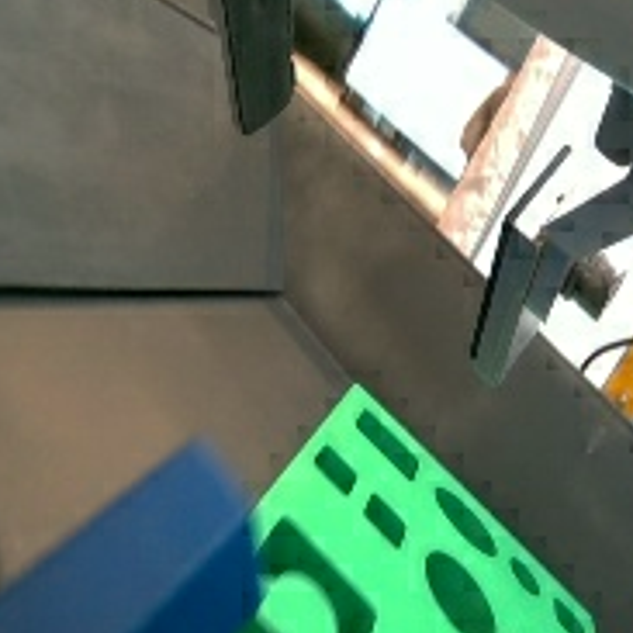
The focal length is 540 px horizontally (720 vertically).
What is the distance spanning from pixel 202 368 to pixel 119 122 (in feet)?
0.538

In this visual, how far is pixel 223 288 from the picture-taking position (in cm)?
52.5

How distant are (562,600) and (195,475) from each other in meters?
0.344

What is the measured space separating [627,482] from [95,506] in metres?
0.428

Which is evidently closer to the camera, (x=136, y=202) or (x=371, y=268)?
(x=136, y=202)

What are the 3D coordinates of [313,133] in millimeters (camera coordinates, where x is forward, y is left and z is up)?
(618, 3, 157)

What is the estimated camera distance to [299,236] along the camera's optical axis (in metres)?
0.609

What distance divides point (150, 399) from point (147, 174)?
0.534 ft

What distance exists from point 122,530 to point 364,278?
0.445 metres

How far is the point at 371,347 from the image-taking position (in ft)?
1.850

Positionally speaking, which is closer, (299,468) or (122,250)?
(299,468)

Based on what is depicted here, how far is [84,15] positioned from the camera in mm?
426

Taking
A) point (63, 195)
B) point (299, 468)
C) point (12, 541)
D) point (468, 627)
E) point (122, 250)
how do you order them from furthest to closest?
1. point (122, 250)
2. point (63, 195)
3. point (468, 627)
4. point (299, 468)
5. point (12, 541)

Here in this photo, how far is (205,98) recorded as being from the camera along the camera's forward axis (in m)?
0.537

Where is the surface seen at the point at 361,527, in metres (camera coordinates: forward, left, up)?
(0.315, -0.027, -0.093)

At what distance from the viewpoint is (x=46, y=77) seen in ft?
1.289

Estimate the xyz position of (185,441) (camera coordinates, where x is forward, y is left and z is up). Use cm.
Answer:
(36.1, 8.6, -6.2)

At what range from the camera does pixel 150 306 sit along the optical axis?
44.6 centimetres

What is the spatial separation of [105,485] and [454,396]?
33.9cm

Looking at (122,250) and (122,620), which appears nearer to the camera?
(122,620)

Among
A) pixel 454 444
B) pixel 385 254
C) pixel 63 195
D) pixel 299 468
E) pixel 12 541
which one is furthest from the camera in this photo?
pixel 385 254

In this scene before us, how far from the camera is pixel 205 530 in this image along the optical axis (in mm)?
153

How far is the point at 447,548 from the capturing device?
1.155 feet
